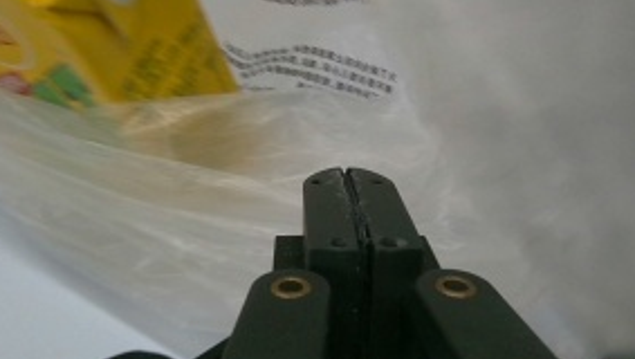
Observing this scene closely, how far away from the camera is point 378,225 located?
0.086 m

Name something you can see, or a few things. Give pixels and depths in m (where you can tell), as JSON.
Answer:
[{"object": "film", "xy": [568, 95]}, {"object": "carton", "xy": [52, 16], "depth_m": 0.103}]

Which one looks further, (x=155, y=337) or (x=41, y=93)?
(x=155, y=337)

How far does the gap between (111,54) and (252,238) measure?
81 mm

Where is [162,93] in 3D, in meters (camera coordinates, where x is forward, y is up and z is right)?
(0.137, 0.024, -0.043)

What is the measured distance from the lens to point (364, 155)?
18.8cm

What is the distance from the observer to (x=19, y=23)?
0.362 feet

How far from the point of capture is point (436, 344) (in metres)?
0.065

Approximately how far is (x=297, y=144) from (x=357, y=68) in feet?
0.140

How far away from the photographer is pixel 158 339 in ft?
0.547

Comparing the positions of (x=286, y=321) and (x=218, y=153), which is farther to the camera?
(x=218, y=153)

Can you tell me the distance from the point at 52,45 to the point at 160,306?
97 mm

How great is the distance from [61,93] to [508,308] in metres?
0.125

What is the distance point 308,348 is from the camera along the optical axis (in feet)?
0.197

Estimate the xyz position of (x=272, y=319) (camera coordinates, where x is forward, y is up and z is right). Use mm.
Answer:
(65, -19, -6)

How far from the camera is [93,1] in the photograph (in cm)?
10.9

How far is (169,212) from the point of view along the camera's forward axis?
184mm

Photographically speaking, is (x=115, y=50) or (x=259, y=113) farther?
(x=259, y=113)
